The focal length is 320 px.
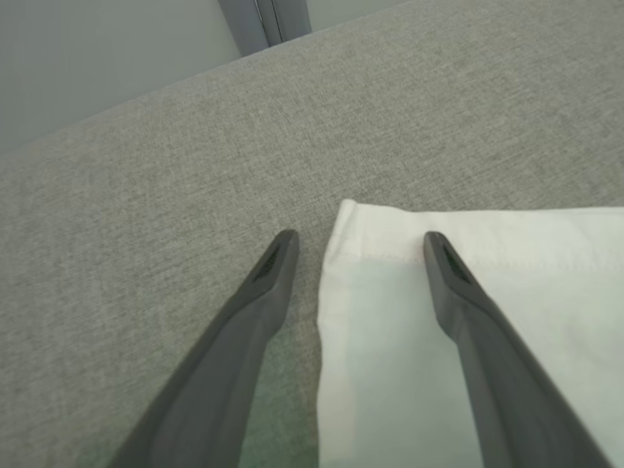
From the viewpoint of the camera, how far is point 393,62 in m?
0.143

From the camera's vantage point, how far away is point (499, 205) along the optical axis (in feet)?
0.354

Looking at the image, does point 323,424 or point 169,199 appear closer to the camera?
point 323,424

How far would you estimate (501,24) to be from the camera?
0.474ft

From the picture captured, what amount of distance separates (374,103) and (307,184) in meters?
0.049

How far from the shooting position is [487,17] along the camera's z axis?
14.8 cm

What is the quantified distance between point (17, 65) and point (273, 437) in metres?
0.465

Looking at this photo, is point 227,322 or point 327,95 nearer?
point 227,322

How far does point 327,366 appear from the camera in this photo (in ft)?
0.321

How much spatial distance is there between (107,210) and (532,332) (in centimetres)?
16.0

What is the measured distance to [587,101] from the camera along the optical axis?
11.7cm

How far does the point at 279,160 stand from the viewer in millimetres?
129

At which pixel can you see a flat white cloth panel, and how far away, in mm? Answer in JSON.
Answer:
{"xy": [553, 312], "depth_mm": 96}

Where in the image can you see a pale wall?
(65, 52)

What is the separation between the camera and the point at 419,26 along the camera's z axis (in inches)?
5.93

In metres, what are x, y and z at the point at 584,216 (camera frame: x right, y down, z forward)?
(0.097, -0.006, 0.102)

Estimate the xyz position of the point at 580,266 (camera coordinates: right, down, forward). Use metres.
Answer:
(0.093, 0.011, 0.099)

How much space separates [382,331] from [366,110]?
9.0cm

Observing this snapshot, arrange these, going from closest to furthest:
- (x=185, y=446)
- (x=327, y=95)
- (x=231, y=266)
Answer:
(x=185, y=446), (x=231, y=266), (x=327, y=95)
